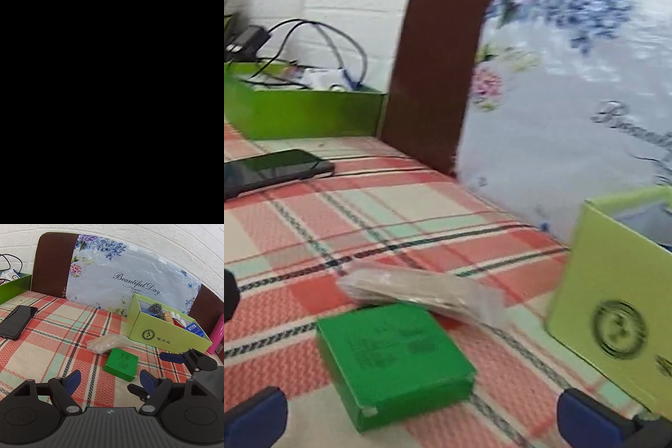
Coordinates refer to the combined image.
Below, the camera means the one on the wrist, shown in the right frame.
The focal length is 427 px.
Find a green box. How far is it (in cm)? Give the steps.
Location: (397, 363)
Endpoints: (333, 378), (454, 343)
Apparent size = sqrt((454 - 333)**2 + (378 - 343)**2) = 126 px
Physical size ~ 6.2 cm
Distance = focal length * physical size / apparent size = 427 * 6.2 / 126 = 21.0 cm
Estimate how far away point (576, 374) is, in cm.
23.5
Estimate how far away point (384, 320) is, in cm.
21.9
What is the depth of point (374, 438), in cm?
18.0
